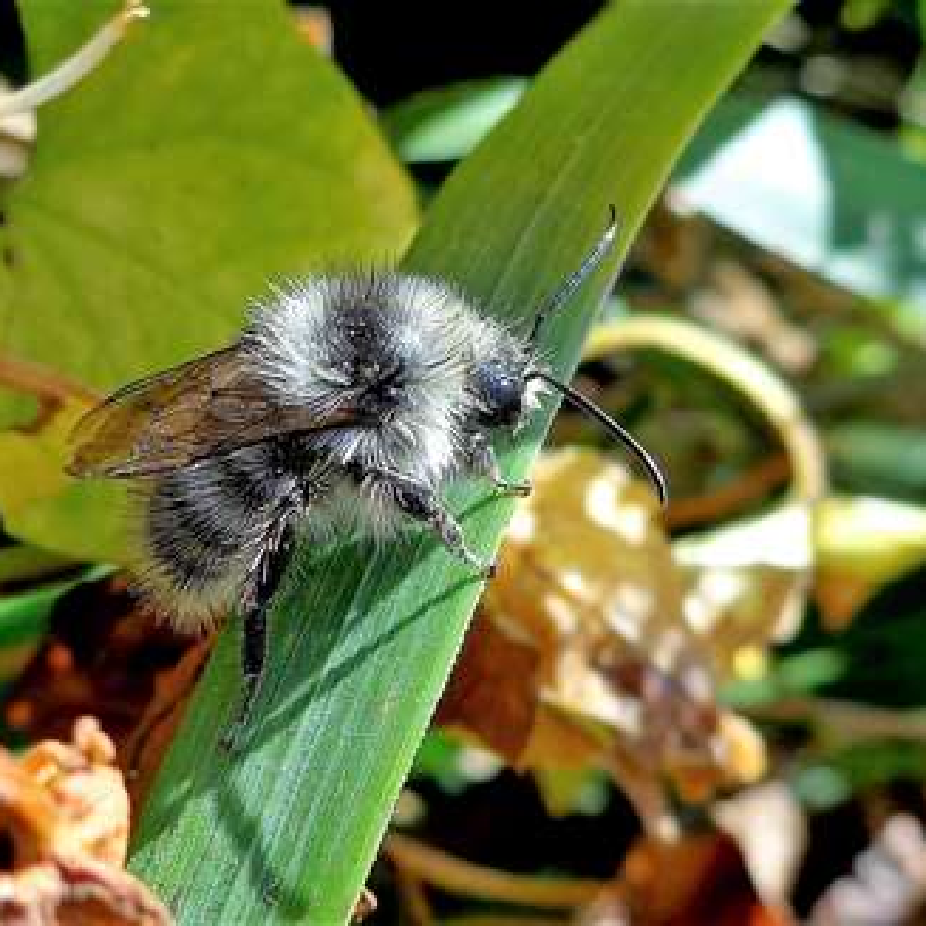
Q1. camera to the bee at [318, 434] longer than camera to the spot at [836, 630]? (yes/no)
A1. No

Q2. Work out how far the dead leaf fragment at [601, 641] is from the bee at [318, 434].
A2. 19 millimeters

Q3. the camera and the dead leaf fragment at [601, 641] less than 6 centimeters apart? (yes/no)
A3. No

